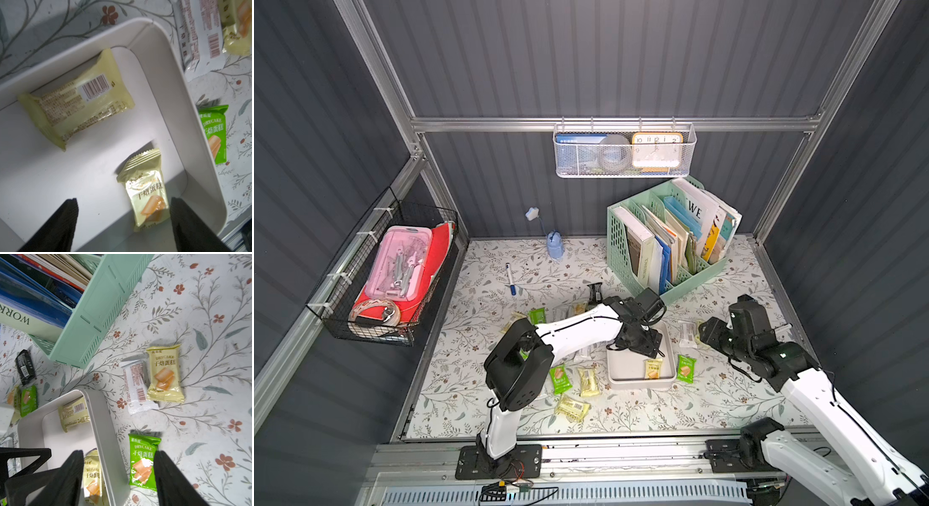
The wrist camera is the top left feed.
Q1. What distance is the face-up cookie @ (x=145, y=192) from the robot's fingertips?
A1. 2.4in.

Q2. how do i move the hand so it points straight at the barcode-up cookie @ (x=76, y=99), left/right and up/down
A2. Left by 1.5in, then up by 2.1in.

Q3. How much further along its pointing direction must the tool tip go to reach the level of the barcode-up cookie @ (x=76, y=99)?
A3. 2.0in.

